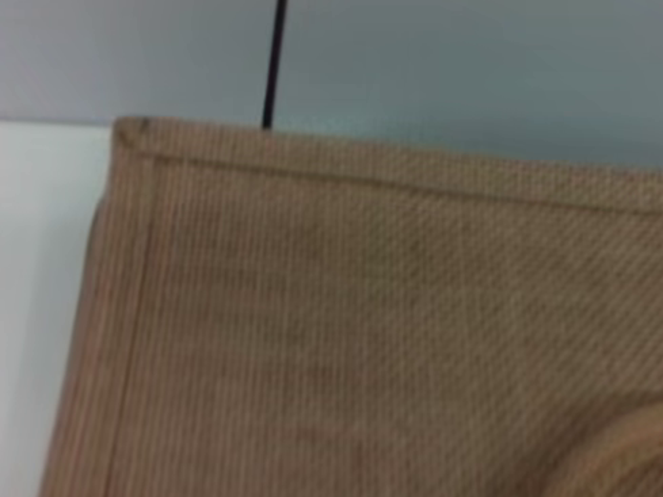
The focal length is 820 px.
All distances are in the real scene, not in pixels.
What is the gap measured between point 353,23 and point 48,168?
4.20 inches

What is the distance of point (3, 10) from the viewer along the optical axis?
0.259m

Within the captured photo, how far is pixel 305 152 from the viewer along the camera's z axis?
0.847ft

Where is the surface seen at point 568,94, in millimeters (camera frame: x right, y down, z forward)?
(78, -51, 274)

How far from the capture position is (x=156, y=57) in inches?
10.50

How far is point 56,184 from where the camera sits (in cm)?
26.4

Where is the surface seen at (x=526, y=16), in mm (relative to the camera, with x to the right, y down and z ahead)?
(60, -71, 257)

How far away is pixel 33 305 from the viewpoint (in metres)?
0.244

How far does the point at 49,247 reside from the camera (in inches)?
9.96

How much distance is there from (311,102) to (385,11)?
4.0 cm

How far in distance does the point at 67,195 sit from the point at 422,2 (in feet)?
0.411

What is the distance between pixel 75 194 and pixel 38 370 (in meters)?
0.058

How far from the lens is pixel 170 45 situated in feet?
0.866

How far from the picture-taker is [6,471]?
0.221 m
